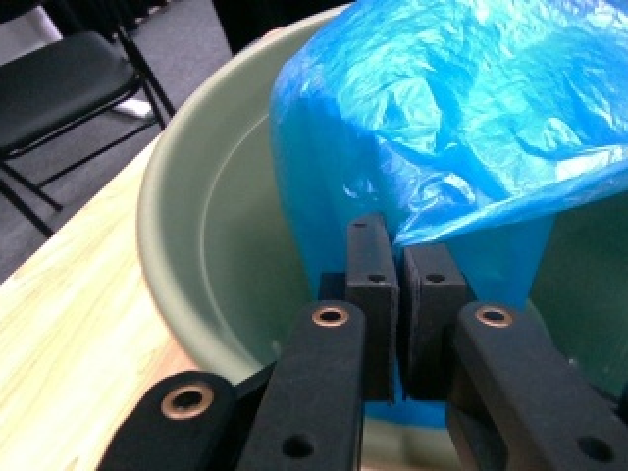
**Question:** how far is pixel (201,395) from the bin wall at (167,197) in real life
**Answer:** 4.3 inches.

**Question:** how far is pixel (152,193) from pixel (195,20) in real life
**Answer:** 91.6 inches.

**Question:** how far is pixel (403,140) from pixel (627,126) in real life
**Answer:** 2.2 inches.

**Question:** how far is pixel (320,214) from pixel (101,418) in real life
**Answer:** 10.8 inches.

